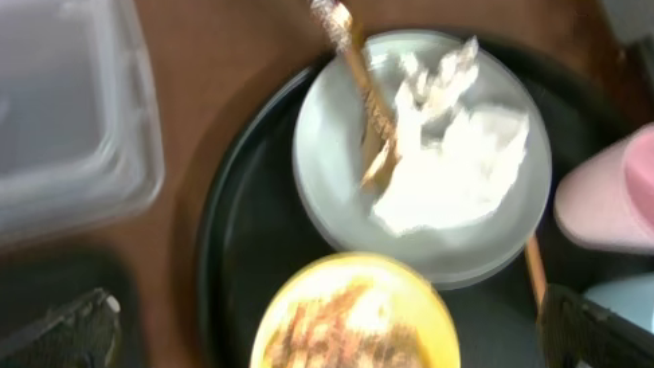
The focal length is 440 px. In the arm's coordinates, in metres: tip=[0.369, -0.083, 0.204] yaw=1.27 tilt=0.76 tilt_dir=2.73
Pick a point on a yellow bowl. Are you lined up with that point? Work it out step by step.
Yellow bowl: at (322, 278)
Where the gripper would land if it went straight down: (295, 300)
Error right in the image ≈ 0.016 m
Error up in the image ≈ 0.012 m
Image right, in the arm's axes = (cos(yaw), sin(yaw)) = (cos(1.27), sin(1.27)) = (0.296, 0.955)
Image up, in the arm's axes = (-sin(yaw), cos(yaw)) = (-0.955, 0.296)
Move = error right * image right + error up * image up = 0.016 * (0.296, 0.955) + 0.012 * (-0.955, 0.296) = (-0.007, 0.019) m
Goal = tip + move = (0.369, -0.083) + (-0.007, 0.019) = (0.362, -0.064) m
Distance to move = sqrt((-0.007)^2 + 0.019^2) = 0.02025 m
Lined up (within 0.02 m)? 0.02025 >= 0.02, so no
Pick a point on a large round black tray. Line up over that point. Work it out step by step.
Large round black tray: at (259, 238)
Where the gripper would land if it went straight down: (295, 300)
Error right in the image ≈ -0.025 m
Error up in the image ≈ 0.040 m
Image right, in the arm's axes = (cos(yaw), sin(yaw)) = (cos(1.27), sin(1.27)) = (0.296, 0.955)
Image up, in the arm's axes = (-sin(yaw), cos(yaw)) = (-0.955, 0.296)
Move = error right * image right + error up * image up = -0.025 * (0.296, 0.955) + 0.040 * (-0.955, 0.296) = (-0.046, -0.012) m
Goal = tip + move = (0.369, -0.083) + (-0.046, -0.012) = (0.323, -0.095) m
Distance to move = sqrt((-0.046)^2 + (-0.012)^2) = 0.048 m
Already lined up (within 0.02 m)? 0.048 >= 0.02, so no
